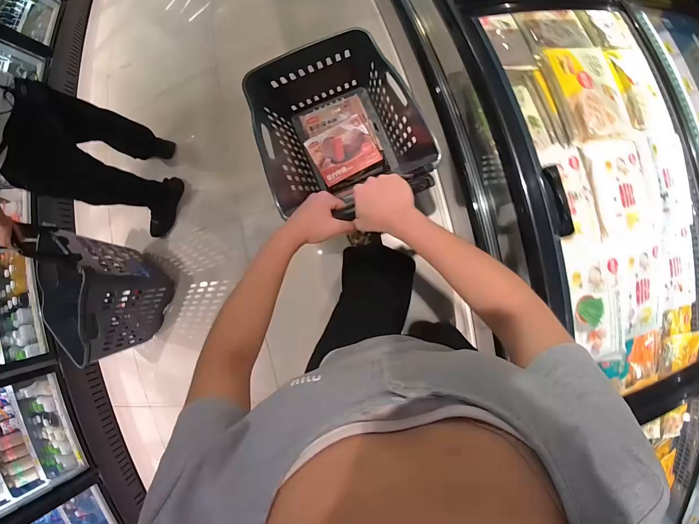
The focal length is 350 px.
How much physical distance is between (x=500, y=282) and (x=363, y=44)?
823mm

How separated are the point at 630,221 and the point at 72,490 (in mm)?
2294

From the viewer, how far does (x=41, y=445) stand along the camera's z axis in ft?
3.349

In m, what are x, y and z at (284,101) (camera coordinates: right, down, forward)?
(-0.209, -0.533, 1.051)

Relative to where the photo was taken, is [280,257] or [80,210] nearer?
[280,257]

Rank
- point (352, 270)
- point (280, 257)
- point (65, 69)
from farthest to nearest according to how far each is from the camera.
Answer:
1. point (65, 69)
2. point (352, 270)
3. point (280, 257)

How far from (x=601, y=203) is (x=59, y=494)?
2.245 metres

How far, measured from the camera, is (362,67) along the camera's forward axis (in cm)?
101.4

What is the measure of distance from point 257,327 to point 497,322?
0.932ft

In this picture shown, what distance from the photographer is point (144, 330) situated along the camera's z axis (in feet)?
4.188

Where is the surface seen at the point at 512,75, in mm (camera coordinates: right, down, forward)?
(501, -568, 864)

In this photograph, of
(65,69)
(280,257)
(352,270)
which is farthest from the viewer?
(65,69)

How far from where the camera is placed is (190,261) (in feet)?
4.602

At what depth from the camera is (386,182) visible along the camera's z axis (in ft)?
1.637

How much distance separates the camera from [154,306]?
4.114ft

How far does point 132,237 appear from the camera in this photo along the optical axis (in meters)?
1.439

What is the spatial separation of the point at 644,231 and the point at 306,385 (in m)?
0.811

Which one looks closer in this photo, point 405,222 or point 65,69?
point 405,222

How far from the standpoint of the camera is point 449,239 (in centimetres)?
42.6

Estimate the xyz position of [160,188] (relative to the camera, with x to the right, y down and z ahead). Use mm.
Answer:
(-829, -331, 1354)

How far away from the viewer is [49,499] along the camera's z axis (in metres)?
0.829

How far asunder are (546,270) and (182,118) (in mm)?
1493
